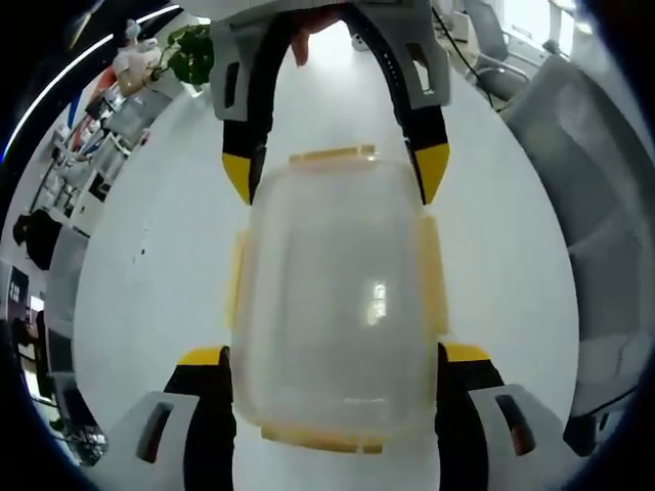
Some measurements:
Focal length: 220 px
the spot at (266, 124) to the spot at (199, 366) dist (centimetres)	13
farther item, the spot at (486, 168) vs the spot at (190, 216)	spot at (190, 216)
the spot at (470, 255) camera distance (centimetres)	16
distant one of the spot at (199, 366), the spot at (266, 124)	spot at (266, 124)
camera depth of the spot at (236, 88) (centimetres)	8
